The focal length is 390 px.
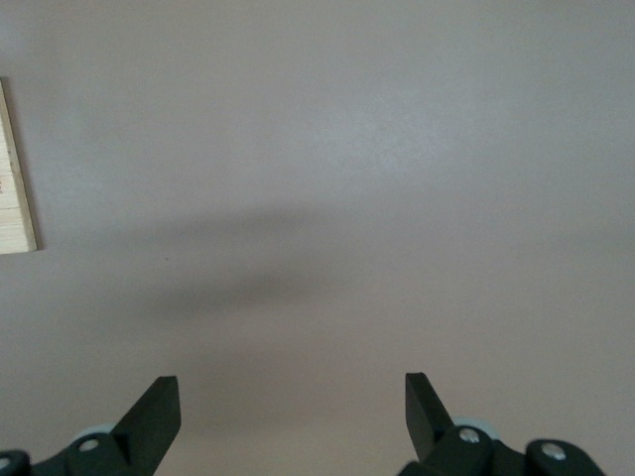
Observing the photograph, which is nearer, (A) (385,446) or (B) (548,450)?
(B) (548,450)

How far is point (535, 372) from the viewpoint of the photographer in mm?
578

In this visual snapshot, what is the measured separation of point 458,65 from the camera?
0.50 m

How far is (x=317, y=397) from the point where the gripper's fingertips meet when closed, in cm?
46.5

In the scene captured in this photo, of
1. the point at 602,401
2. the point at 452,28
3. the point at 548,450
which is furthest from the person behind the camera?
the point at 602,401

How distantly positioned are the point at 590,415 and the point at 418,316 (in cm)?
31.8

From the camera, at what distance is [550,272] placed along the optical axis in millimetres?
549

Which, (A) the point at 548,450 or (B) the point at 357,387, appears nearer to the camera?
(A) the point at 548,450

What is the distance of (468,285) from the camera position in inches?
21.83

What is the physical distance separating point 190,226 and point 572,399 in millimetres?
634

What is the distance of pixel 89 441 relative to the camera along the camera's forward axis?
102 mm

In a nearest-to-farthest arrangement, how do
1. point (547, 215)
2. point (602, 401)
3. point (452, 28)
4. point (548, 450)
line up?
point (548, 450), point (452, 28), point (547, 215), point (602, 401)

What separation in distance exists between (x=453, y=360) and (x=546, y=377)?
0.14 meters

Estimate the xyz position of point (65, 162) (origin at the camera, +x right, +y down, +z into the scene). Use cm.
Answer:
(-35.4, -10.8, 53.0)

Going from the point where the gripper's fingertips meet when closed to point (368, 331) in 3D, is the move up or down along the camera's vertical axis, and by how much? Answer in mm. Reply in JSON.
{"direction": "down", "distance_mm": 77}

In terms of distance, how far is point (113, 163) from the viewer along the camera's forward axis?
0.53 metres

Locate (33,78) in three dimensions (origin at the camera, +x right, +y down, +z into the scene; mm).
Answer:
(-385, -216, 510)

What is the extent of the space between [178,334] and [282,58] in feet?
1.38

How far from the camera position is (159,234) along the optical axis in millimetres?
548

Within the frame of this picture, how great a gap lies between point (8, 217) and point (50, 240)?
0.06m

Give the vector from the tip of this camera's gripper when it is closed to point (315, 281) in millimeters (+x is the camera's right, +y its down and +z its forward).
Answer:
(4, 0, 394)

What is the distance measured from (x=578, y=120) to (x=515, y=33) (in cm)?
14.4

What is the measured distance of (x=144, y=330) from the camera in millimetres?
575

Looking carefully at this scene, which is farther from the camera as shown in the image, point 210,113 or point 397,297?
point 397,297

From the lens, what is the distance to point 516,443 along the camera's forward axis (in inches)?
23.67

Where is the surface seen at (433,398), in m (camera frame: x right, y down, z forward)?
(0.038, 0.053, 0.127)

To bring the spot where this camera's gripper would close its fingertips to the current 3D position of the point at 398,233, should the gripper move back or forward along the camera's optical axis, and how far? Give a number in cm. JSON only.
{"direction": "forward", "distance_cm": 37.8}
